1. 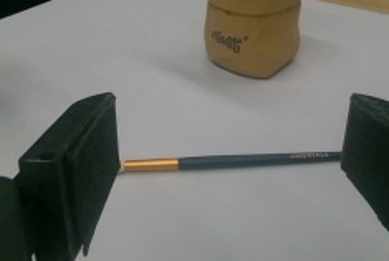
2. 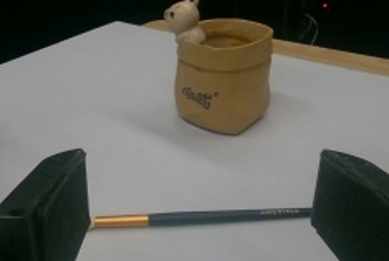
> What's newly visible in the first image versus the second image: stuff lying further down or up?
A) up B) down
B
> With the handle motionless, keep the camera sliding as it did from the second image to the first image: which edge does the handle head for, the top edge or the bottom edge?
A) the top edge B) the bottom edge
A
